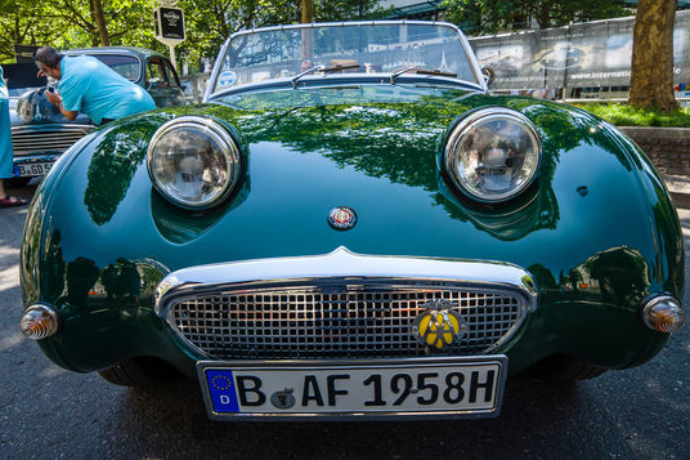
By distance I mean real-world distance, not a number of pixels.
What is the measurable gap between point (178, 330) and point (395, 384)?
56 centimetres

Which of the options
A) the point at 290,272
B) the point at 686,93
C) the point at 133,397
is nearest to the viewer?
the point at 290,272

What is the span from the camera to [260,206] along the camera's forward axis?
50.0 inches

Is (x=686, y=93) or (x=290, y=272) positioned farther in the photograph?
(x=686, y=93)

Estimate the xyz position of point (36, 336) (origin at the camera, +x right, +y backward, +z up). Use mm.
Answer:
(-777, -1219, -269)

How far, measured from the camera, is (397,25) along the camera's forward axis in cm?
264

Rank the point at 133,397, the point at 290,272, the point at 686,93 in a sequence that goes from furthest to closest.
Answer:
the point at 686,93
the point at 133,397
the point at 290,272

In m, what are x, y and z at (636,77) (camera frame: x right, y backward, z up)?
(3.85, -6.38, 2.01)

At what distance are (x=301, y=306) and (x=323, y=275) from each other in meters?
0.10

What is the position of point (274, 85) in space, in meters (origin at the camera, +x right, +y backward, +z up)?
(-0.34, -2.29, 0.69)

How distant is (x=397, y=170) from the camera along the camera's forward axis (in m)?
1.36

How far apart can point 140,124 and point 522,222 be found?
1237 millimetres

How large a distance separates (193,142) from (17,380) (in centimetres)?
132

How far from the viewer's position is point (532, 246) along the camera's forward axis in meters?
1.20

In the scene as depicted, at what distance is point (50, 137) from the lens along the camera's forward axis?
495cm

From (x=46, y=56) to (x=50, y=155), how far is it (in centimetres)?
162

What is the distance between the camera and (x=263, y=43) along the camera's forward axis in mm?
2644

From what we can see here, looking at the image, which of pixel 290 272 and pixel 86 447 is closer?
pixel 290 272

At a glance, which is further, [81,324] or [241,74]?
[241,74]

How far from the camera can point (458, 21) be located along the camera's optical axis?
21.3 meters

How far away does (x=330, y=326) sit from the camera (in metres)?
1.17

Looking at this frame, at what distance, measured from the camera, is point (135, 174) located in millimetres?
1366

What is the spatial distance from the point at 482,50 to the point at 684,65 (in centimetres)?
474
